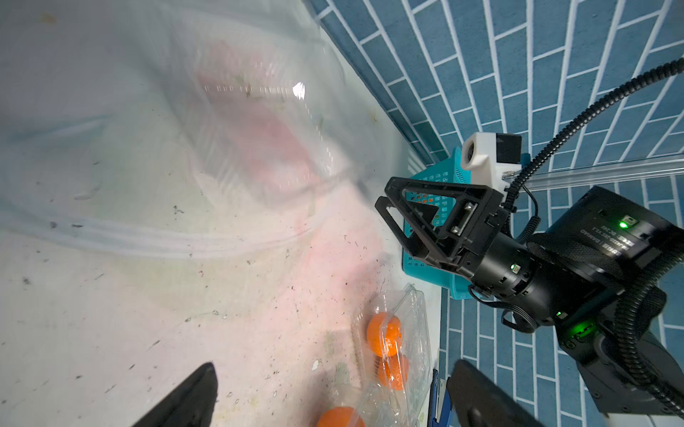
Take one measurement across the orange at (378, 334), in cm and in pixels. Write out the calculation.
Actual span ≈ 5.4 cm
Edge pixels: (366, 334), (402, 334)
Apparent span = 402 − 366 = 36 px
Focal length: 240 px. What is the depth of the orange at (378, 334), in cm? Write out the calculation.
Distance from the camera = focal length × actual span / apparent span = 240 × 5.4 / 36 = 36.0 cm
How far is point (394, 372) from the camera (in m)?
0.38
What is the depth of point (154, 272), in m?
0.17
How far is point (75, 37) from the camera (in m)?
0.14
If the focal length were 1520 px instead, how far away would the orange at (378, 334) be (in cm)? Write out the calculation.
Distance from the camera = focal length × actual span / apparent span = 1520 × 5.4 / 36 = 228.0 cm
